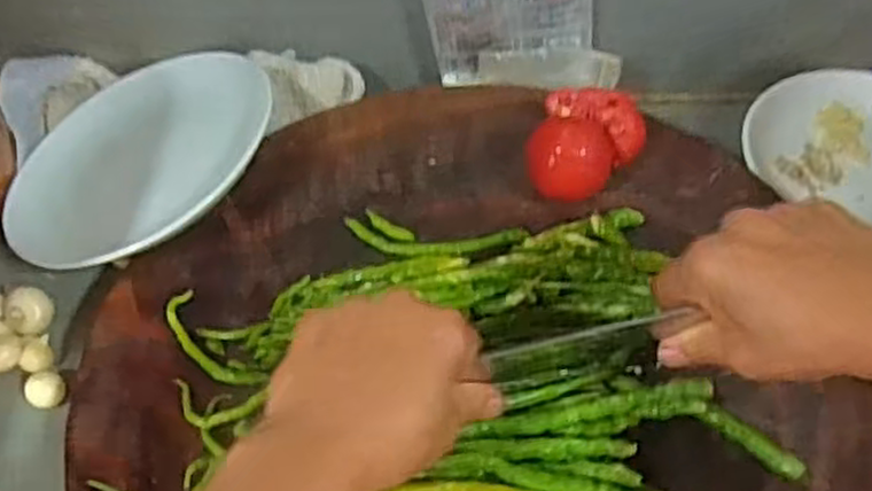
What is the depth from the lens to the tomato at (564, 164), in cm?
50.8
